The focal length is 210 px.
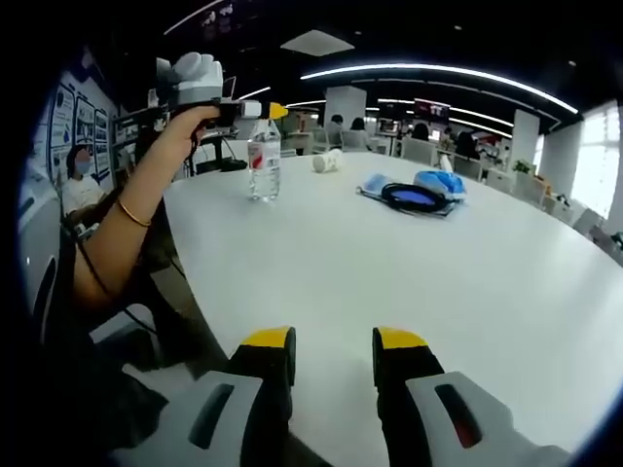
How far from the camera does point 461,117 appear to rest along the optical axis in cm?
374.7

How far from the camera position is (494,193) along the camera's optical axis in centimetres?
70.6

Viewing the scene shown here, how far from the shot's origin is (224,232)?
27.4cm

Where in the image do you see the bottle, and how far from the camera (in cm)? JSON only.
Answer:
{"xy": [263, 161], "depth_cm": 33.9}

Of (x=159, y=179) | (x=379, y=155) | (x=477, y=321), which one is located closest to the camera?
(x=477, y=321)

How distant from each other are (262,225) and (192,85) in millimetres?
232

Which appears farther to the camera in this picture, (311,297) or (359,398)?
(311,297)

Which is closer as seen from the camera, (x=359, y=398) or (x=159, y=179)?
(x=359, y=398)

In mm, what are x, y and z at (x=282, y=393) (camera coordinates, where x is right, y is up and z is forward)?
(-18, -60, 61)

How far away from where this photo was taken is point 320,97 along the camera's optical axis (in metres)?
4.899

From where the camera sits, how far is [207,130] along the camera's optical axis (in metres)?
0.237

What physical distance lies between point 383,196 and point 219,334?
37.4 centimetres

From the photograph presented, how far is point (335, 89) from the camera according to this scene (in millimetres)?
4570

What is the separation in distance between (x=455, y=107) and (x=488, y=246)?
5504 millimetres

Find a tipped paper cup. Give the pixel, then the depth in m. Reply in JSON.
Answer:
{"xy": [326, 161], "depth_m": 0.606}

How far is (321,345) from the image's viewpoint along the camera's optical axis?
0.139m

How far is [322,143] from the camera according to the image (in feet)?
12.458

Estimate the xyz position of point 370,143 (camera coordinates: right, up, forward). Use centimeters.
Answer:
(79.0, 178.5, 359.5)

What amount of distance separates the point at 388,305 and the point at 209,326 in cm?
15.9
